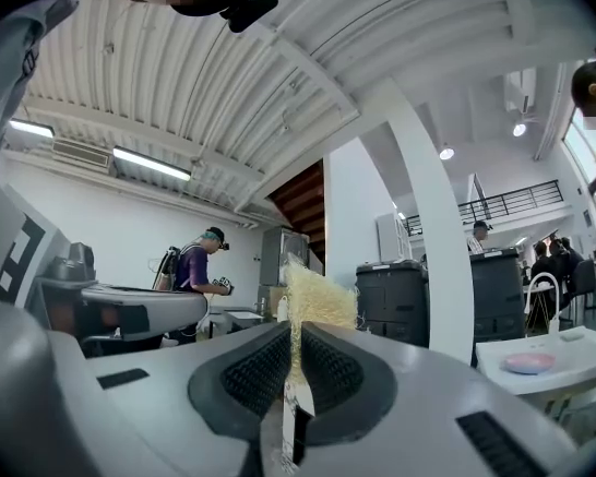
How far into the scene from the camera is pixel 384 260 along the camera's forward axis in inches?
89.97

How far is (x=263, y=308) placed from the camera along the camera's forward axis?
174.4 cm

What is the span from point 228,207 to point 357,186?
3.045 metres

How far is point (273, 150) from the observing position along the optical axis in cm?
227.7

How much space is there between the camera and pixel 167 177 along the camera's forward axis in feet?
9.075

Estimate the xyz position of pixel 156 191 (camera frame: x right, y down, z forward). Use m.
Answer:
(-3.009, -1.013, 2.795)

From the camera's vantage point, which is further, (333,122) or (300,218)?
(300,218)

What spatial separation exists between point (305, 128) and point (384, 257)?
2.134 metres

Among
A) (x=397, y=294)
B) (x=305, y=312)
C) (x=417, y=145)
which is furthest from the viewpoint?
(x=397, y=294)

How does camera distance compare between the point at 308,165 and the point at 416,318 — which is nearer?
the point at 416,318

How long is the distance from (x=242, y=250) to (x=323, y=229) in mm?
2224

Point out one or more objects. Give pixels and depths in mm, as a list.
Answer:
- scrubber (318, 295): 120 mm

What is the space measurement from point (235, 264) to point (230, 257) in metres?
0.221

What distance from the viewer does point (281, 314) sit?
133.6 centimetres

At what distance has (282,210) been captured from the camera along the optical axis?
11.074ft

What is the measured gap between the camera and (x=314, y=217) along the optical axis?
3.163 m

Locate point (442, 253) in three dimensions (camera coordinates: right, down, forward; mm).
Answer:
(770, 79, 709)

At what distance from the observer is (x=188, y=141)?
1.977m
